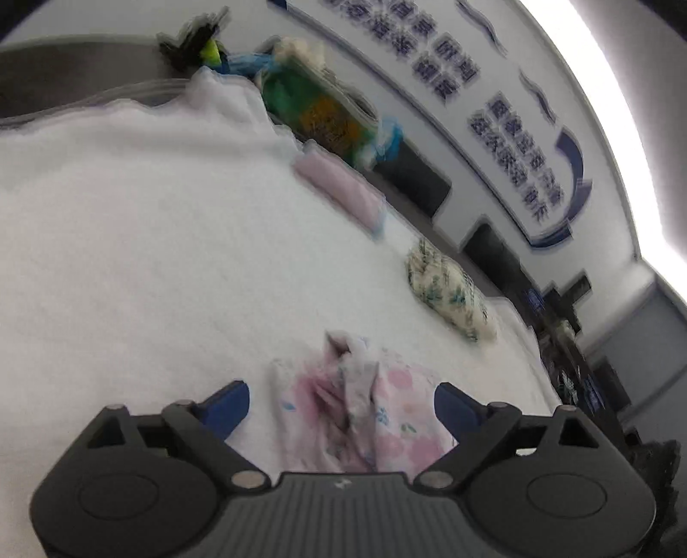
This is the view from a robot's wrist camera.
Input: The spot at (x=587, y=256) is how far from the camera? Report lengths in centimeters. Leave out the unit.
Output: 306.8
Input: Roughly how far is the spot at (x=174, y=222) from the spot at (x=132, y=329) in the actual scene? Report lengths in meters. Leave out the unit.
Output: 0.095
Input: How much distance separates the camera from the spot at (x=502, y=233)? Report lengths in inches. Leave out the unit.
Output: 115.1
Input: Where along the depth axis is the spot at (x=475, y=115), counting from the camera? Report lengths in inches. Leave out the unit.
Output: 85.2
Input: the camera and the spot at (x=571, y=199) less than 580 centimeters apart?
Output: yes
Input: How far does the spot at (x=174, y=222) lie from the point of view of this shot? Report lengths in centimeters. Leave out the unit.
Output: 19.0
